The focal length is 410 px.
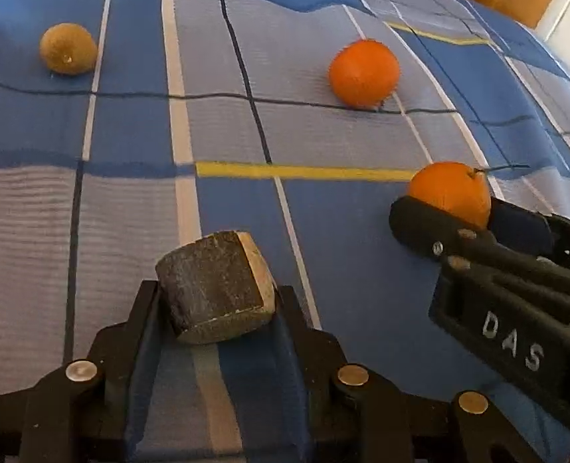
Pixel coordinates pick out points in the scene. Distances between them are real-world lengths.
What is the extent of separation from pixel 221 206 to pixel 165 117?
0.052 m

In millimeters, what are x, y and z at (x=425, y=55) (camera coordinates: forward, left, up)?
(283, -114, 131)

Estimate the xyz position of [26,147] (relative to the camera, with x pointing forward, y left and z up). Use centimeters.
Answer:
(13.7, 10.2, 3.2)

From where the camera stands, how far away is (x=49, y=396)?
6.5cm

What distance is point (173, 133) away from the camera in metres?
0.166

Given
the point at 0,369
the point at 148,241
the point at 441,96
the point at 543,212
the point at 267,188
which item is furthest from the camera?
the point at 441,96

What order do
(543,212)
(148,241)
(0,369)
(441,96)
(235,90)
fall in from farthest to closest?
(441,96), (543,212), (235,90), (148,241), (0,369)

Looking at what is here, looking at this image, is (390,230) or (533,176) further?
(533,176)

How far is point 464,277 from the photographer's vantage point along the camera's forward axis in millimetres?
98

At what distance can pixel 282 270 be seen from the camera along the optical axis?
14.4cm

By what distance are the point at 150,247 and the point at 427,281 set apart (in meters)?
0.110

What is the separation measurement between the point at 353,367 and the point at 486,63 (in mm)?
336

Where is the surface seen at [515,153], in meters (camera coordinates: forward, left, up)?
(0.247, -0.162, 0.048)

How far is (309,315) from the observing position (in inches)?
5.43

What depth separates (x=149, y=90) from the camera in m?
0.177

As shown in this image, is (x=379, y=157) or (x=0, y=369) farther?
(x=379, y=157)

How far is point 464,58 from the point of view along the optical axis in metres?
0.306

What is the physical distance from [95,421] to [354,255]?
0.114 m

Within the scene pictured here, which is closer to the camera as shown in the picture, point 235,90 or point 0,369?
point 0,369

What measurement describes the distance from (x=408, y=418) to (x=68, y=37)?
0.646ft

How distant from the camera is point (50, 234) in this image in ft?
0.400

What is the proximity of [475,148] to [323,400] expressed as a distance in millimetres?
205

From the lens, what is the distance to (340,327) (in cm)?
13.8
